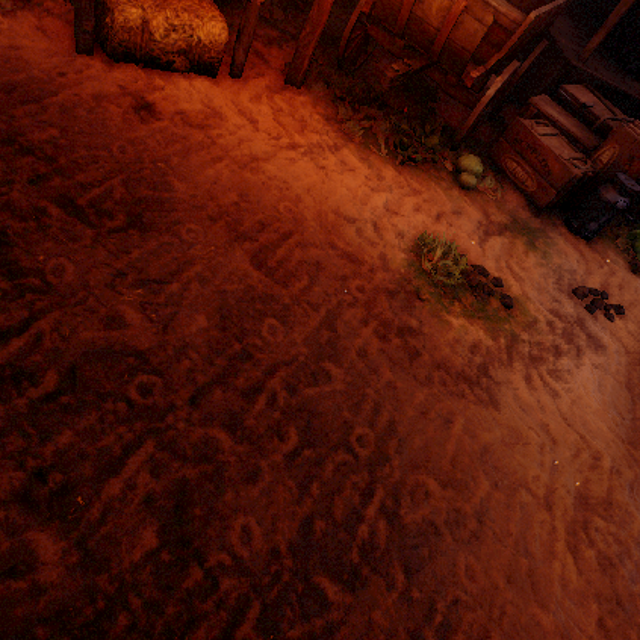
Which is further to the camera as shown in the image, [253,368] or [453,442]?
[453,442]

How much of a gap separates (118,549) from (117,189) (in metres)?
2.57

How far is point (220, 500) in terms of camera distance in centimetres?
253

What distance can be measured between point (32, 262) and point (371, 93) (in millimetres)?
4671

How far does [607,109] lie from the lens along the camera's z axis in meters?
7.29

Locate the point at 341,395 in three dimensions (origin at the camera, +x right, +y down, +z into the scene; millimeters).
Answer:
(142, 528, 3294)

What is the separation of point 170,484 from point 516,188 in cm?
581

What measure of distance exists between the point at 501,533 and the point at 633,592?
3.47ft

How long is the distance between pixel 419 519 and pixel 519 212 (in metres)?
4.48

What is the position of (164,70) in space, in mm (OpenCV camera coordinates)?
(-1545, -2444, 4912)

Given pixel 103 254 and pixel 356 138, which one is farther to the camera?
pixel 356 138

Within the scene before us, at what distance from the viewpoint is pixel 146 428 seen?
2.62 m

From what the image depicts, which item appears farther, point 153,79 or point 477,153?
point 477,153

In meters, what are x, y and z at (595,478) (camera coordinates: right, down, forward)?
(2.13, 1.24, 3.74)

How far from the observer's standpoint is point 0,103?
3724 mm

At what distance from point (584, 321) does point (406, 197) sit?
2275mm

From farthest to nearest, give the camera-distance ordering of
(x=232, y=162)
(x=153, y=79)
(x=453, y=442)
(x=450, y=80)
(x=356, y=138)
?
(x=450, y=80) → (x=356, y=138) → (x=153, y=79) → (x=232, y=162) → (x=453, y=442)

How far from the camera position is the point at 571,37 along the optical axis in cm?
848

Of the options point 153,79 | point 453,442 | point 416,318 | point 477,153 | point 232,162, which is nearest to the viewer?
point 453,442

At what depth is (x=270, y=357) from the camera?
324 centimetres

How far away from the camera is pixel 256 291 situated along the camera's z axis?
3568mm

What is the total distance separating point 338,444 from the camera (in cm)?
304

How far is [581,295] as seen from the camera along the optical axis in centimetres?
540
